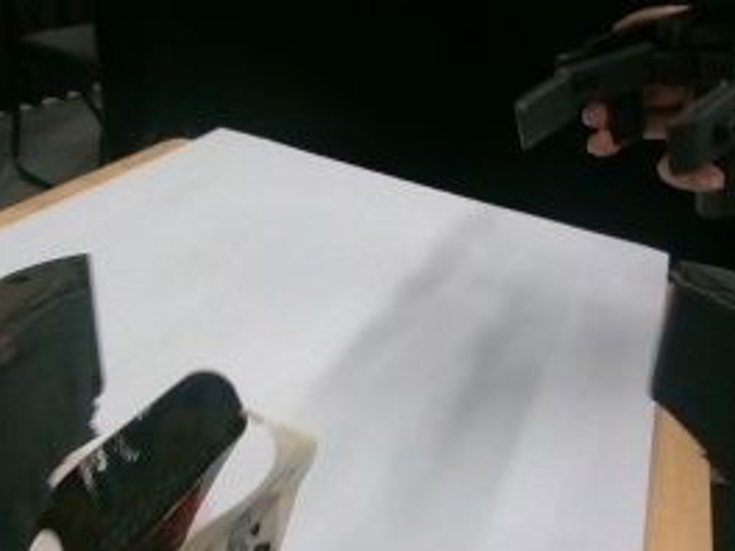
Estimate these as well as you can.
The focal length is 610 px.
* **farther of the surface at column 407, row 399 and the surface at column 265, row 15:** the surface at column 265, row 15
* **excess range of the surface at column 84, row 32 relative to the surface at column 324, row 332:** 52.5 inches
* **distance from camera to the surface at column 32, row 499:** 2.9 inches
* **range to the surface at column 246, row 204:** 22.2 inches
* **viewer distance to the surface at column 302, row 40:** 51.9 inches
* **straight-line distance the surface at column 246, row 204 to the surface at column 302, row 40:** 34.6 inches
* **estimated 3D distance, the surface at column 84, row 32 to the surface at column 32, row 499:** 79.6 inches
